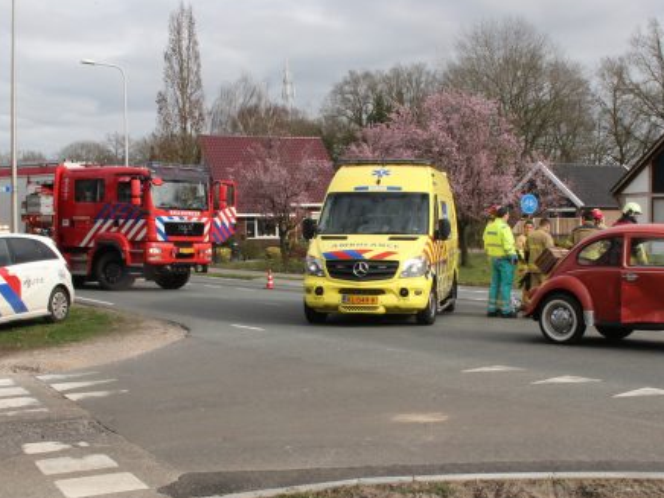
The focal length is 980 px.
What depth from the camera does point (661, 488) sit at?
5811 mm

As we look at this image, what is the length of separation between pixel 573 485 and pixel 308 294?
33.6ft

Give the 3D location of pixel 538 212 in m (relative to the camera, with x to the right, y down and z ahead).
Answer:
(9.68, -1.71, 45.73)

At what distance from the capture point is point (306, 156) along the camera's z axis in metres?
55.6

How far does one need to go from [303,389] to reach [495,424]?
2465 millimetres

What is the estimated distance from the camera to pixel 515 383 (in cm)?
1005

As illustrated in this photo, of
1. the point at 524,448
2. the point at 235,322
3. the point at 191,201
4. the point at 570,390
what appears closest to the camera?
the point at 524,448

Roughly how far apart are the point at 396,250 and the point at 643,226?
13.2 ft

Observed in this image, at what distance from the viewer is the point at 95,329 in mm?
15224

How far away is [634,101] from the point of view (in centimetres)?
6599

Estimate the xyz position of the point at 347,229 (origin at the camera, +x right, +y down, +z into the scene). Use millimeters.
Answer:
(266, -327, 16195)

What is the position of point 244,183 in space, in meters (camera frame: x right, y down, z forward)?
(-4.52, -3.38, 50.63)

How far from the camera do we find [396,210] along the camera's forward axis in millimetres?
16296

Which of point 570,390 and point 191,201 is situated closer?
point 570,390

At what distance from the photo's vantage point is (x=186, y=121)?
52818 millimetres

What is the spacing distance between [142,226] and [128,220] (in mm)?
412

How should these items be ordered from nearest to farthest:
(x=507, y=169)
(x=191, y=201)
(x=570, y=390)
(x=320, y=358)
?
(x=570, y=390), (x=320, y=358), (x=191, y=201), (x=507, y=169)

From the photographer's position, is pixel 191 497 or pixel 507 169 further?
pixel 507 169

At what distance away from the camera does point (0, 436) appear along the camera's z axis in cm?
788

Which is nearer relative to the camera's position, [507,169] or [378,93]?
[507,169]

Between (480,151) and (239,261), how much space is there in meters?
12.6

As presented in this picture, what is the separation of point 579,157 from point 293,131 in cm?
2049

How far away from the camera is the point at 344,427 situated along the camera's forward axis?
7.89 meters
